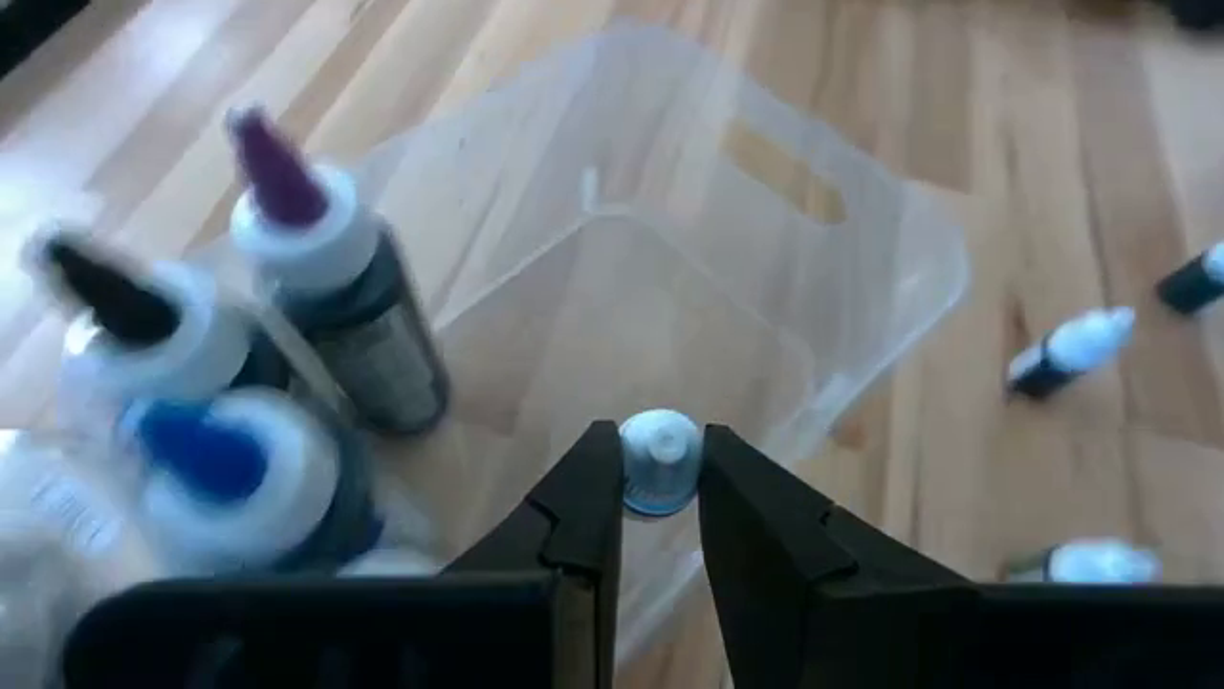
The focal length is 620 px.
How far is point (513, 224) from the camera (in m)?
0.269
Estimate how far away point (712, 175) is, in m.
0.291
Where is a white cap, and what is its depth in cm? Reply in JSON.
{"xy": [1091, 337], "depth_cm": 21.5}
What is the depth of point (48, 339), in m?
0.229
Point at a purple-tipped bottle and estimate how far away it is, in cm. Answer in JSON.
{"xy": [316, 242], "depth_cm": 13.9}
